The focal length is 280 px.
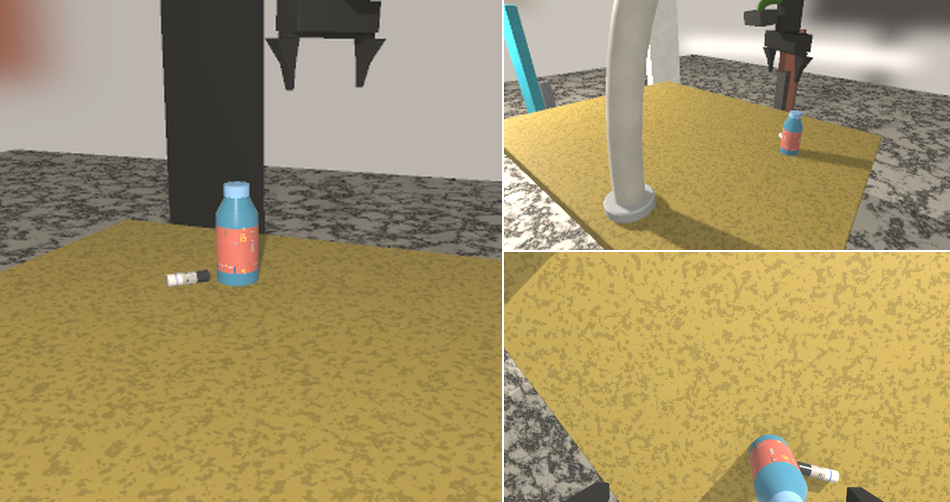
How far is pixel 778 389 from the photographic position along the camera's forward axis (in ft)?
1.071

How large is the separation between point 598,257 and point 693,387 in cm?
17.4

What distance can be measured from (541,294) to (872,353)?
376 millimetres

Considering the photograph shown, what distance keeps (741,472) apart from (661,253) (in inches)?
10.64

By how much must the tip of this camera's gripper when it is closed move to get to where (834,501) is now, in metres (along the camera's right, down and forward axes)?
(0.135, 0.114, 0.247)

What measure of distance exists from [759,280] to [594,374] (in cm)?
21.5

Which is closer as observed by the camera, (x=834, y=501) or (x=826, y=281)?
(x=826, y=281)

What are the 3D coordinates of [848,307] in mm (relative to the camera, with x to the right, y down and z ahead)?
(134, -77, 309)

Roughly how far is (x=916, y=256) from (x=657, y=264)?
27.8 centimetres

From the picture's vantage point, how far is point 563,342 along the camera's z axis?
12.51 inches

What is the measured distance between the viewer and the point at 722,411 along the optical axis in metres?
0.332

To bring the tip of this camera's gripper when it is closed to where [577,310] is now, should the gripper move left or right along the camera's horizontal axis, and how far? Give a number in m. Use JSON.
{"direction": "left", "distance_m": 0.166}

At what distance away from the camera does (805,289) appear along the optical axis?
1.004 ft

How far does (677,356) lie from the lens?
32.0 cm

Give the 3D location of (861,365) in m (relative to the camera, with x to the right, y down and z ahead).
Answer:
(0.154, -0.013, 0.321)

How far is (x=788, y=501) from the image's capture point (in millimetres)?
225

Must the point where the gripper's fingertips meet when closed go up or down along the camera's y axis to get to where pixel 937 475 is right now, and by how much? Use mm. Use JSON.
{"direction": "down", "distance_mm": 78}

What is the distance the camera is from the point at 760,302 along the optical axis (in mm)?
309

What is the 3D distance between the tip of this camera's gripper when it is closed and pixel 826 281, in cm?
27.0

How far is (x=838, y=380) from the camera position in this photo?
1.064ft

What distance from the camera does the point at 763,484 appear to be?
0.833ft

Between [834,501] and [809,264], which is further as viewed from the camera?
[834,501]

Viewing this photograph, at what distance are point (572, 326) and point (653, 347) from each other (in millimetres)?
93

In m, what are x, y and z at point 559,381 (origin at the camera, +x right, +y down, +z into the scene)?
(-0.195, 0.006, 0.326)
